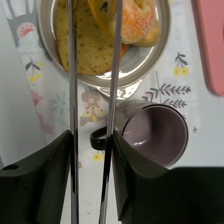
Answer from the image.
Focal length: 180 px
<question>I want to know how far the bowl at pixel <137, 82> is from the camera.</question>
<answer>Approx. 10.9 inches</answer>
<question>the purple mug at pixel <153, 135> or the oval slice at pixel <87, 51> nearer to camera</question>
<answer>The oval slice</answer>
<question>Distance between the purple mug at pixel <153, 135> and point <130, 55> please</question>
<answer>Approx. 5.3 inches</answer>
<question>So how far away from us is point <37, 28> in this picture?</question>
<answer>Approx. 9.9 inches</answer>
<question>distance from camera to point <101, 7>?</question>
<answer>Approx. 7.2 inches</answer>
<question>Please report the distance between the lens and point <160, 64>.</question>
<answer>Approx. 11.8 inches</answer>
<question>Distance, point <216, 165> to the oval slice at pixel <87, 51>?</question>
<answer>Approx. 12.7 inches</answer>
